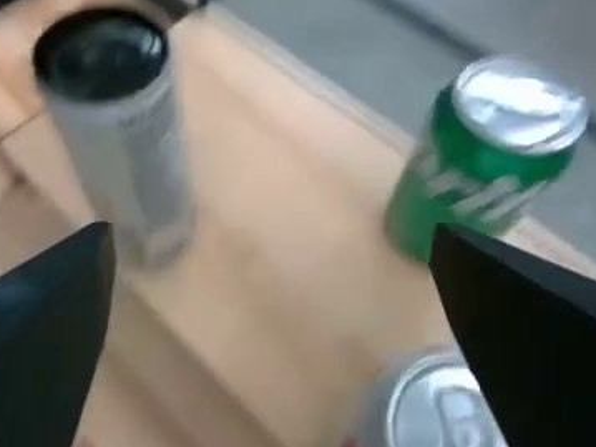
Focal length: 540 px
### please estimate depth for the green can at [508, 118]
Report lengths in mm. Answer in a sentence.
Its depth is about 233 millimeters.

### Compute the lateral displacement of the green can from the center of the fingertips. Report lengths in mm. Tell me briefly.
Looks like 107 millimeters to the right.

